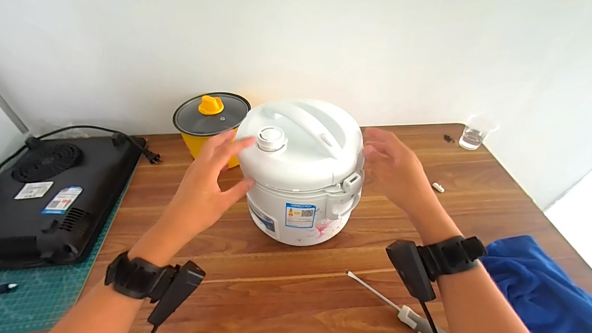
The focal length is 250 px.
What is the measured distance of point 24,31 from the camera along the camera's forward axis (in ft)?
1.869

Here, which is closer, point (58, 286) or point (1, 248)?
point (58, 286)

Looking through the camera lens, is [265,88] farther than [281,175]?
Yes

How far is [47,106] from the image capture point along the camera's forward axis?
661mm

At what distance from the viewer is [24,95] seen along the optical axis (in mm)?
620

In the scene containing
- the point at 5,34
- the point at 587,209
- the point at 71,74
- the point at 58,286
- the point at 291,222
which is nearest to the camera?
the point at 291,222

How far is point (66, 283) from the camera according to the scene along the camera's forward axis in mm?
446

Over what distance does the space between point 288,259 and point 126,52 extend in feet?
2.450

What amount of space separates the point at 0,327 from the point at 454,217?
0.837m

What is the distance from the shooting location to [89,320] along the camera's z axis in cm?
25.2

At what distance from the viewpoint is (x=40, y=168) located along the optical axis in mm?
565

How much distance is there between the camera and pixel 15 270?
17.49 inches

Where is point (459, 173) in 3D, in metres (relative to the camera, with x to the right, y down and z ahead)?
(0.415, 0.017, 0.637)

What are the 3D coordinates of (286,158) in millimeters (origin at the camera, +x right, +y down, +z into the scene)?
(-14, -12, 354)

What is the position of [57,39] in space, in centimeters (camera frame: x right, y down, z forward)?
(-58.0, -30.9, 61.2)

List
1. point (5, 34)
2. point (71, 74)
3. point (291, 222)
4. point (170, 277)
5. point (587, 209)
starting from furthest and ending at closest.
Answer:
point (587, 209), point (71, 74), point (5, 34), point (291, 222), point (170, 277)

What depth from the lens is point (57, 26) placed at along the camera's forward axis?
23.77 inches

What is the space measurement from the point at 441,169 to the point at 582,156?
92.7 cm

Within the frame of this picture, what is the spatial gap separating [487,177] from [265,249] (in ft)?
1.875

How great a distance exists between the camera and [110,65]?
2.360 feet

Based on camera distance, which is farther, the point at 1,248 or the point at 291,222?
the point at 1,248

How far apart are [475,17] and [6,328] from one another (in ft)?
4.015

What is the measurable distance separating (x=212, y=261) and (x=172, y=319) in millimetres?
104
